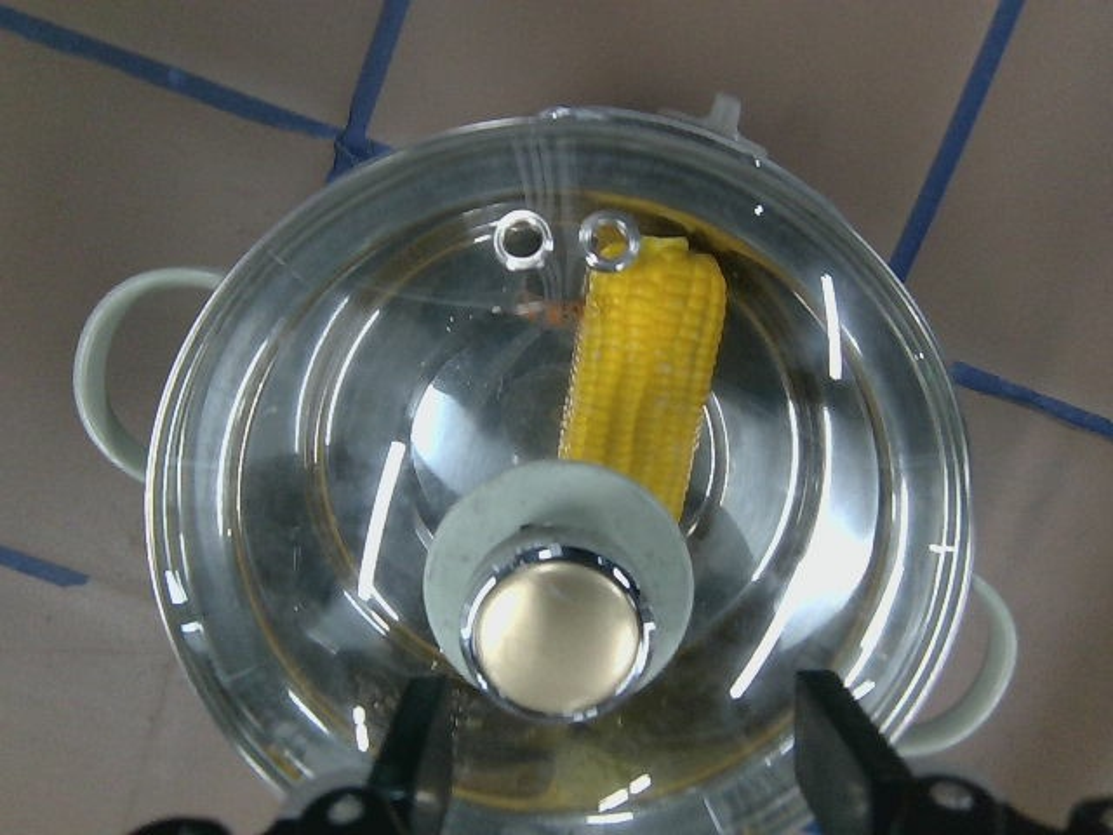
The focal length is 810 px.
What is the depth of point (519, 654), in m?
0.181
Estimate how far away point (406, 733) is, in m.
0.128
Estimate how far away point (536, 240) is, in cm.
24.8
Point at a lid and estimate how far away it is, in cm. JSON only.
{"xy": [376, 366], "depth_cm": 30.9}
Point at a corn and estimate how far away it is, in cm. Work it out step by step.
Pixel: (651, 329)
Edges: (574, 358), (709, 384)
Size in pixels = √((709 - 574)² + (384 - 358)²) = 137 px
Actual size ≈ 4.7 cm
Distance from the camera = focal length × actual size / size in pixels = 810 × 4.7 / 137 = 27.8 cm
